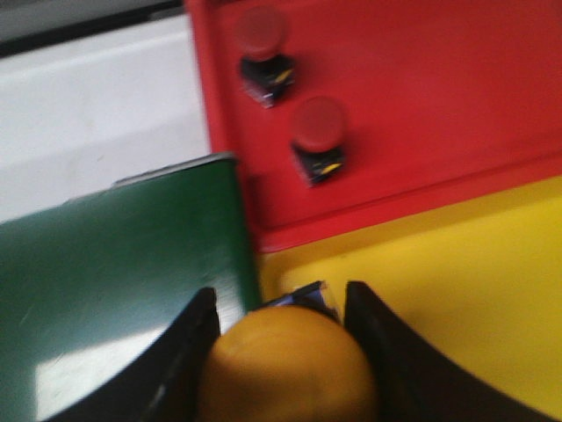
**Question:** quick check: the red button located at (319, 119) or the yellow tray located at (469, 272) closer to cam?
**Answer:** the red button

**Question:** Test: the red button located at (319, 119) width greater than 5 centimeters?
**Answer:** Nope

